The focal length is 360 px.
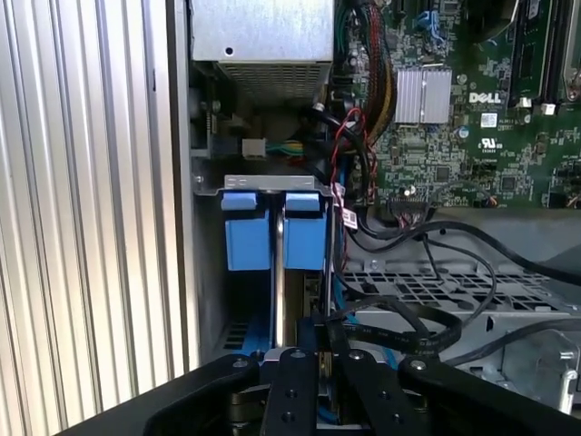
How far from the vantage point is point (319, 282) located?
0.19 meters

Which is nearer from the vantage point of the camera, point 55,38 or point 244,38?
point 244,38

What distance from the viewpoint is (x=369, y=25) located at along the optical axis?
225 mm

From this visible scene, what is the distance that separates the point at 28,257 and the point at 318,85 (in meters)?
0.32

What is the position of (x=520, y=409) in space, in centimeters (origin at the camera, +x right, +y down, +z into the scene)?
(5.3, 4.3, 8.2)

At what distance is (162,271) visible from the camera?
13.73 inches

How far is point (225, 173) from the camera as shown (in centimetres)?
19.6

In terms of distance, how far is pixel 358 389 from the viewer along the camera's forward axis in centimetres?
9.1

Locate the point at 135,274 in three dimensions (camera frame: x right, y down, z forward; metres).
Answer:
(-0.150, 0.051, 0.349)

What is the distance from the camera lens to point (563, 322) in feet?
0.70

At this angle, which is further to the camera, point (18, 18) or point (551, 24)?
point (18, 18)

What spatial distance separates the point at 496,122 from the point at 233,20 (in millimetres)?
248

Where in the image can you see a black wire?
[399, 341]

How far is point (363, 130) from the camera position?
0.24m

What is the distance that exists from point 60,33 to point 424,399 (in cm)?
38.7

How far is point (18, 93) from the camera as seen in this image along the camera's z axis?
1.053 ft

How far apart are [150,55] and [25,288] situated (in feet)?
0.83

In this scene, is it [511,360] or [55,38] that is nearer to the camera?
[511,360]
